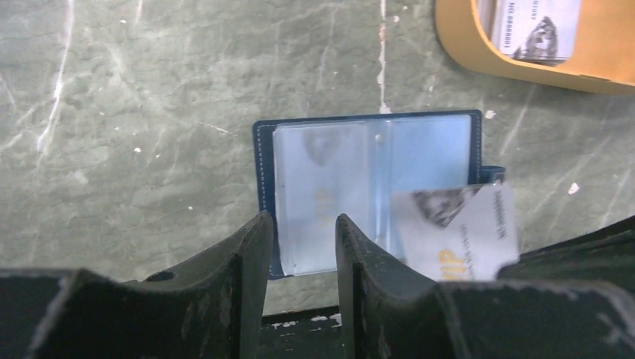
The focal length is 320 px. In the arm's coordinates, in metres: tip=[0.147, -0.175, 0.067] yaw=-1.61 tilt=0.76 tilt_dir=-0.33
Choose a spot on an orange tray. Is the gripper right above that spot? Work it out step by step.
Orange tray: at (609, 37)
Spot straight below the gripper: (285, 197)
Offset right in the picture ≈ 0.243 m
Offset up in the picture ≈ 0.112 m
Picture right, in the arm's axes = (cos(yaw), sin(yaw)) = (cos(-1.61), sin(-1.61)) = (-0.039, -0.999)
Picture up, in the arm's axes = (-sin(yaw), cos(yaw)) = (0.999, -0.039)
Move = offset right × picture right + offset up × picture up = 0.243 × (-0.039, -0.999) + 0.112 × (0.999, -0.039) = (0.102, -0.247) m
Goal = tip + move = (0.147, -0.175) + (0.102, -0.247) = (0.249, -0.422) m
Distance to move = √(0.102² + (-0.247)²) = 0.267 m
Lined up (within 0.02 m)? 0.267 ≥ 0.02, so no
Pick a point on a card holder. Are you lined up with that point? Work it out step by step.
Card holder: at (336, 162)
Spot straight below the gripper: (285, 197)
Offset right in the picture ≈ 0.032 m
Offset up in the picture ≈ 0.020 m
Picture right, in the arm's axes = (cos(yaw), sin(yaw)) = (cos(-1.61), sin(-1.61)) = (-0.039, -0.999)
Picture up, in the arm's axes = (-sin(yaw), cos(yaw)) = (0.999, -0.039)
Move = offset right × picture right + offset up × picture up = 0.032 × (-0.039, -0.999) + 0.020 × (0.999, -0.039) = (0.019, -0.033) m
Goal = tip + move = (0.147, -0.175) + (0.019, -0.033) = (0.166, -0.208) m
Distance to move = √(0.019² + (-0.033)²) = 0.038 m
Lined up (within 0.02 m)? 0.038 ≥ 0.02, so no
